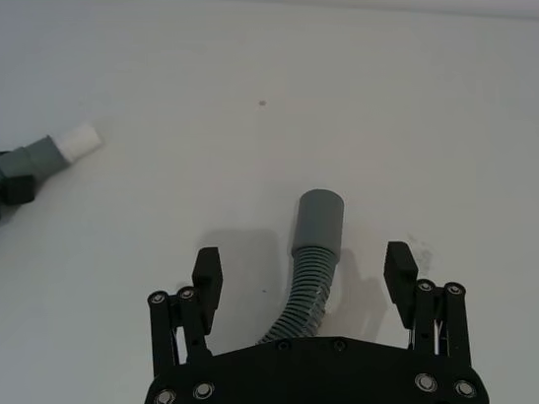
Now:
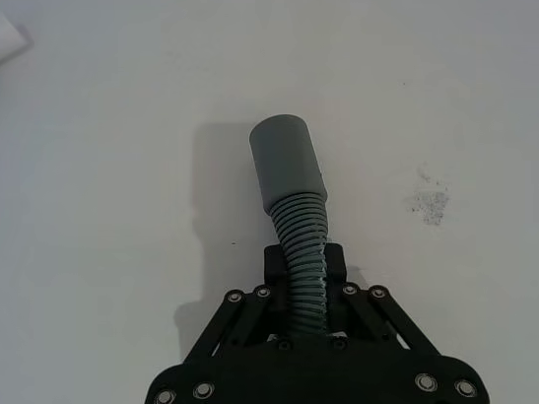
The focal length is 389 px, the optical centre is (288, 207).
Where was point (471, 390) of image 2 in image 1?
on the gripper
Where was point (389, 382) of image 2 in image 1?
on the gripper
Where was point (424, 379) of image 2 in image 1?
on the gripper
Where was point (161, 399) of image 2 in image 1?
on the gripper
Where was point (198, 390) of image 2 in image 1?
on the gripper
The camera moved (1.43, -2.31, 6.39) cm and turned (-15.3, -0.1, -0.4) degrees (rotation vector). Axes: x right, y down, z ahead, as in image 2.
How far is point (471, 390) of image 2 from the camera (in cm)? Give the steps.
Same point in image 1: it moves with the camera, so can't triangulate
Estimated depth ≈ 10.4 cm
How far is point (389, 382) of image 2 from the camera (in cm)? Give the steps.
Same point in image 1: it moves with the camera, so can't triangulate
Estimated depth ≈ 10.3 cm
